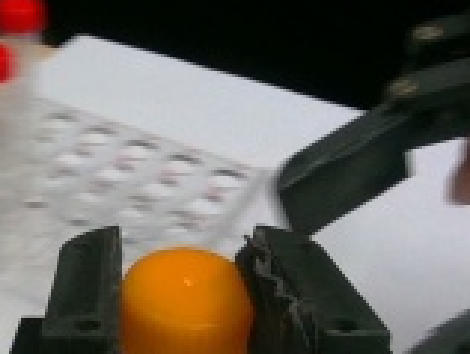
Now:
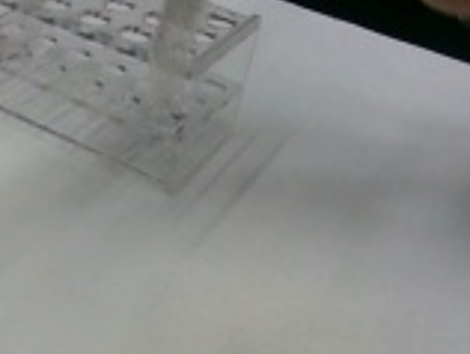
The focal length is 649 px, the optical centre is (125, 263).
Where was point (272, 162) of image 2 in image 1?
hidden
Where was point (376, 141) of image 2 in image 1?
[408, 270]
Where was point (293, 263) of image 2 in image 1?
out of view
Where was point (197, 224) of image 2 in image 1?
out of view
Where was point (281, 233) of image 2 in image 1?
out of view
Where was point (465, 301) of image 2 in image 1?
out of view
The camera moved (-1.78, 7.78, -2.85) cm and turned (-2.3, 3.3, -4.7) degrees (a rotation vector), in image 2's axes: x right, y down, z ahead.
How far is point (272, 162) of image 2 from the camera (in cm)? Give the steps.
In image 1: hidden, so can't triangulate
Estimated depth ≈ 37.4 cm
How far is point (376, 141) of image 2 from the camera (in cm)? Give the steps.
In image 1: (408, 270)
Lens distortion: small
Corrected for the turn = (408, 270) rotated by (2.3, -3.3, 4.7) degrees = (364, 265)
Shift in y = 265 - 141 = 124 px
Pixels from centre = 265 - 263 = 2 px
Depth = (focal length · move down - pixels from centre · move ahead) / shift = (649 · 7.78 - 2 · (-2.85)) / 124 = (5049.22 - (-5.7)) / 124 = 5054.92 / 124 = 40.8 cm
